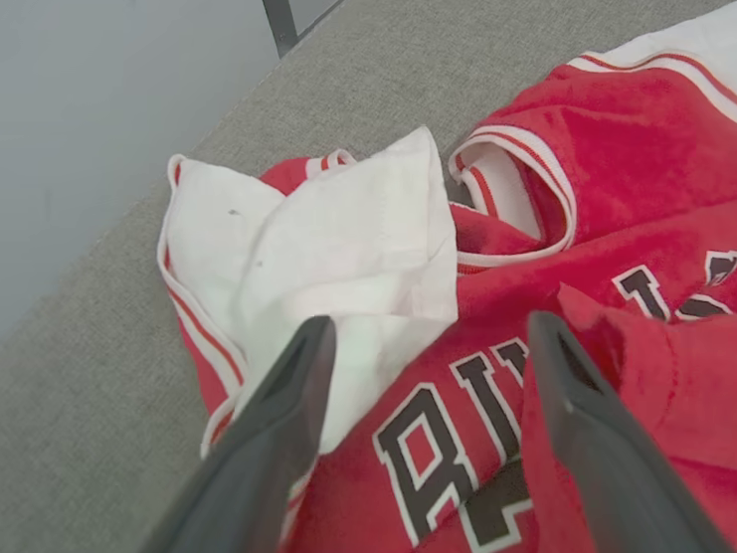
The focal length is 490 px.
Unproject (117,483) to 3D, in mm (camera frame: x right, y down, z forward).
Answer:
(-90, 75, 196)

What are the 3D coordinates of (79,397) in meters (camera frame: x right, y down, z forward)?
(-0.112, 0.047, 0.211)

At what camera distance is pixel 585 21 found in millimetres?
266

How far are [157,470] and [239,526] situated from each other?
148mm

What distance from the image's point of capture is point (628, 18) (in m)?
0.266

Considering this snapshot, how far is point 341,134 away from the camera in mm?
248

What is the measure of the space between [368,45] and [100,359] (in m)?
0.202

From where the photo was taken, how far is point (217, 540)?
0.209 feet

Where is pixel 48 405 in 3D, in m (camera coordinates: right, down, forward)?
(-0.124, 0.050, 0.211)

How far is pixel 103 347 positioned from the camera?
0.715ft

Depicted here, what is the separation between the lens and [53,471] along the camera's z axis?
20.0cm

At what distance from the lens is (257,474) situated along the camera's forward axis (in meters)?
0.072

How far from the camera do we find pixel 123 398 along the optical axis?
0.684ft

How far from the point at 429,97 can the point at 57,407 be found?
0.215 meters

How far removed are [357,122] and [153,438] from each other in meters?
0.166

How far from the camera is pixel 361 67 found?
0.867ft
